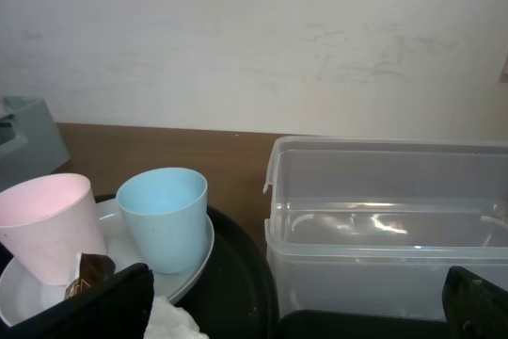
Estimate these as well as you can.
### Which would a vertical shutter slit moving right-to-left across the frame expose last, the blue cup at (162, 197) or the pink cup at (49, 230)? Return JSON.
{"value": "the pink cup"}

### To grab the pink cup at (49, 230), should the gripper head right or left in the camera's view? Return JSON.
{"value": "left"}

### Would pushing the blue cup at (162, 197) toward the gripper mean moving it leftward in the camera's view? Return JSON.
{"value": "no"}

